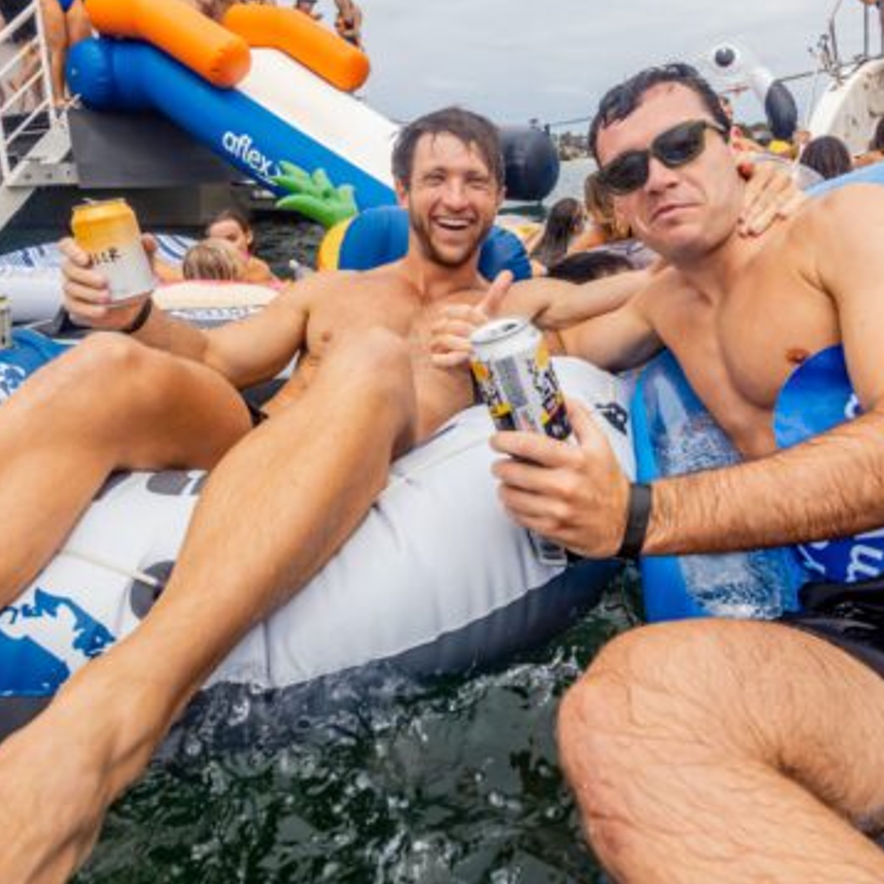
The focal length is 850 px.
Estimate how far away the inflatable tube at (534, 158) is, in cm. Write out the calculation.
Opposite edges: (531, 122), (531, 204)
True size ≈ 35.4 cm
Size in pixels = 204 - 122 = 82 px
Depth = focal length · true size / size in pixels = 850 · 35.4 / 82 = 367.0 cm
